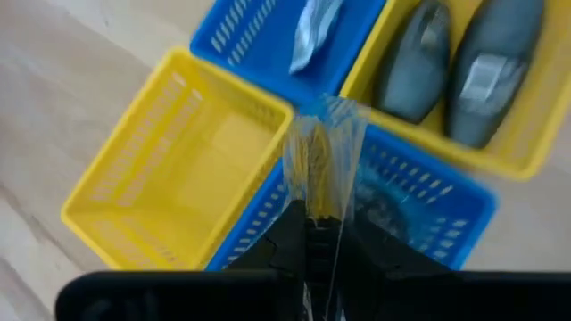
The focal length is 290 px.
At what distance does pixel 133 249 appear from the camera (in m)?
0.213

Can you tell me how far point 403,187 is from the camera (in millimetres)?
185

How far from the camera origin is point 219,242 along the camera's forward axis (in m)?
0.185

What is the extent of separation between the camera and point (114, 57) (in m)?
0.316

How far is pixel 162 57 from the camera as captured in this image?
0.300 m

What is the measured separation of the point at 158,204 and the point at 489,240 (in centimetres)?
26.1

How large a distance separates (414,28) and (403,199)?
11.1 cm

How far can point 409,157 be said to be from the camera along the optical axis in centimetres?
16.2

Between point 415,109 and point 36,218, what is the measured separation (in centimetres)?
36.7

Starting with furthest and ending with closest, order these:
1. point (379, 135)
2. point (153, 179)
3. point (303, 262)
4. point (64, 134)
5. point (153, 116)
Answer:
point (64, 134), point (153, 179), point (153, 116), point (379, 135), point (303, 262)

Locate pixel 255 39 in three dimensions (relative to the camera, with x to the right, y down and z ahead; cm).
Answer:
(-2.8, -10.7, 25.0)

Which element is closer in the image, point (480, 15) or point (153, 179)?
point (480, 15)

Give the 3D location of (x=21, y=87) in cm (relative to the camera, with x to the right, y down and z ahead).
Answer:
(-31.4, -9.0, 34.1)

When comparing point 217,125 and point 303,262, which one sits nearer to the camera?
point 303,262

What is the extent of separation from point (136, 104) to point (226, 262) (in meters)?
0.134

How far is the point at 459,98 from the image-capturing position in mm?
187

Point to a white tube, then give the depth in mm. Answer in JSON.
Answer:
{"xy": [314, 25], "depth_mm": 233}

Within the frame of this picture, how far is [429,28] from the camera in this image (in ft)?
0.618
